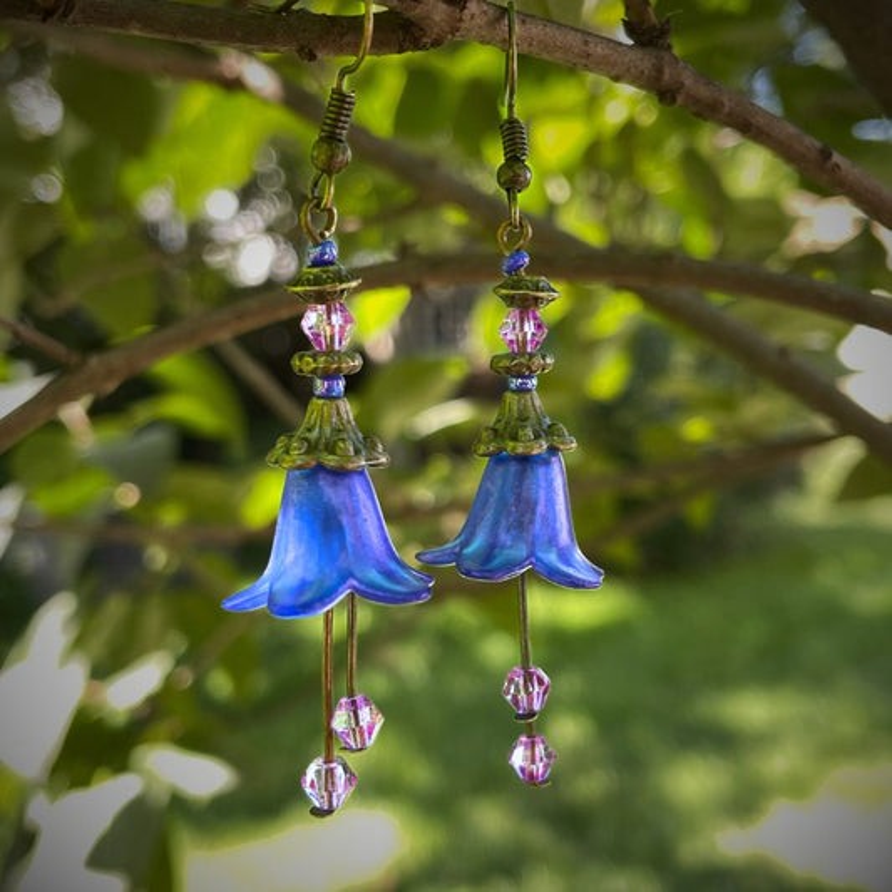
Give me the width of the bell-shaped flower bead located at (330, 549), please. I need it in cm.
1.4cm
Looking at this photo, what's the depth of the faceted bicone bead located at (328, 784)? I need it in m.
0.136m
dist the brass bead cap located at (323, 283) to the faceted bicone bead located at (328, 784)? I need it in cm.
3.9cm
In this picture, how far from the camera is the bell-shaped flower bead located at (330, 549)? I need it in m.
0.138m
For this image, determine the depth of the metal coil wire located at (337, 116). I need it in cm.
13.8cm
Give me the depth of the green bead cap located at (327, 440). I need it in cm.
13.9cm
